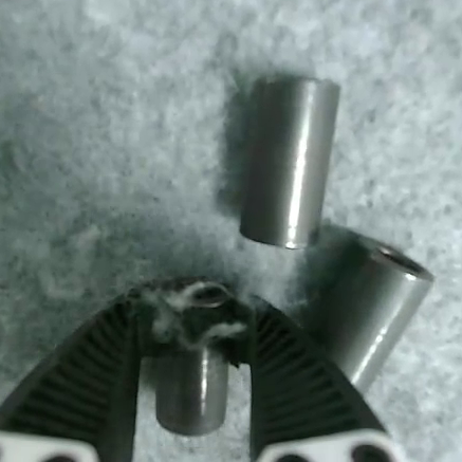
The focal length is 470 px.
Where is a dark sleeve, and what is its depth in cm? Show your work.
Position in the image: (189, 388)
Endpoints: (190, 351), (190, 436)
Size in the image = 436 − 351 = 85 px
True size ≈ 1.9 cm
Distance from the camera = focal length × true size / size in the image = 470 × 1.9 / 85 = 10.5 cm
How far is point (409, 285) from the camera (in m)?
0.099
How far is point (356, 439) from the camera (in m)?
0.077
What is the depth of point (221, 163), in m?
0.113
